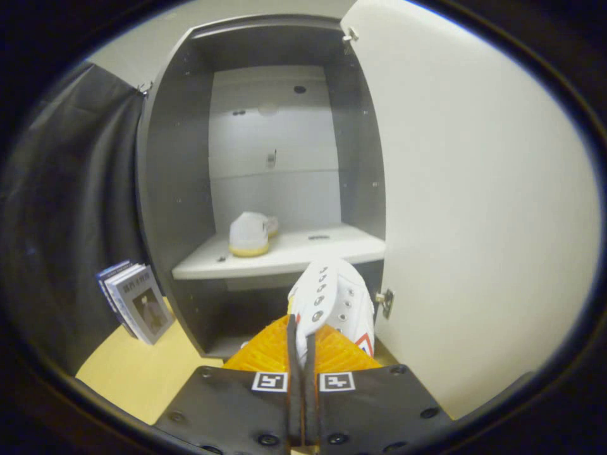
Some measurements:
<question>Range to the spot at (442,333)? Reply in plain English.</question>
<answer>Looks like 17.8 centimeters.</answer>
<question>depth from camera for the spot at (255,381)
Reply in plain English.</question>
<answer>Its depth is about 5.9 centimeters.</answer>
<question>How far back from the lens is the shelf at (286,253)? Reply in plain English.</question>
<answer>Approximately 31.7 centimeters.</answer>
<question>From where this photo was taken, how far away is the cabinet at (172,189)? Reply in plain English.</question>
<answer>27.1 centimeters or so.</answer>
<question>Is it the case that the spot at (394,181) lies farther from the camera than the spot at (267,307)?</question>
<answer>No.</answer>
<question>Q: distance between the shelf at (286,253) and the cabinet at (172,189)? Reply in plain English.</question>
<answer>I get 21.5 centimeters.</answer>
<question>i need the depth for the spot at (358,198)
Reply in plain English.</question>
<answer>The depth is 42.7 centimeters.</answer>
